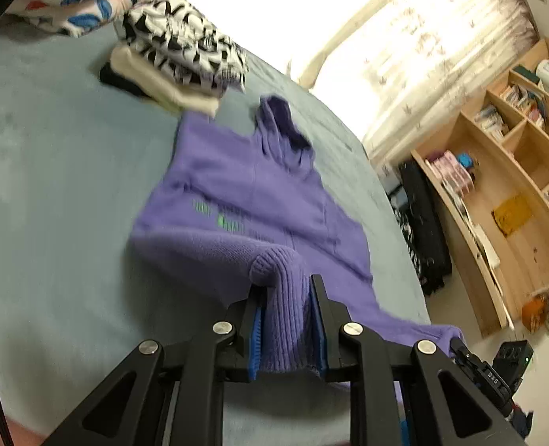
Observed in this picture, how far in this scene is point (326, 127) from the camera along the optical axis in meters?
1.043

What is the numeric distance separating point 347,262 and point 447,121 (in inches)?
55.02

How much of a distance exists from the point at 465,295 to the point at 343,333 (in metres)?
1.447

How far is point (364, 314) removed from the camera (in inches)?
16.73

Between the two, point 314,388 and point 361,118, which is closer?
point 314,388

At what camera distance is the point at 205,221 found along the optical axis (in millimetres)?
321

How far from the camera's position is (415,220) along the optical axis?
1.208 meters

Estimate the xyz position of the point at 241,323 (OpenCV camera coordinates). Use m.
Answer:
(-0.011, 0.035, 0.078)

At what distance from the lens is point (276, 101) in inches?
23.60

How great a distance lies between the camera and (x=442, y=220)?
1.200m

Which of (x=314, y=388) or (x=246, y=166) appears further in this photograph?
(x=246, y=166)

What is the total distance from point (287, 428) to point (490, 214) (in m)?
1.509

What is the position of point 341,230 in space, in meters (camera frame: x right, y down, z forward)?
(0.162, 0.018, 0.576)

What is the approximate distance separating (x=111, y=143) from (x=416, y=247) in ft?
4.509

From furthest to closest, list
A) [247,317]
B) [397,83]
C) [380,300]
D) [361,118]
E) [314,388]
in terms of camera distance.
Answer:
[361,118]
[397,83]
[380,300]
[314,388]
[247,317]

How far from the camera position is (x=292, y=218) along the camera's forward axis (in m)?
0.449

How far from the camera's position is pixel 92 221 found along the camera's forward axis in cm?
21.2
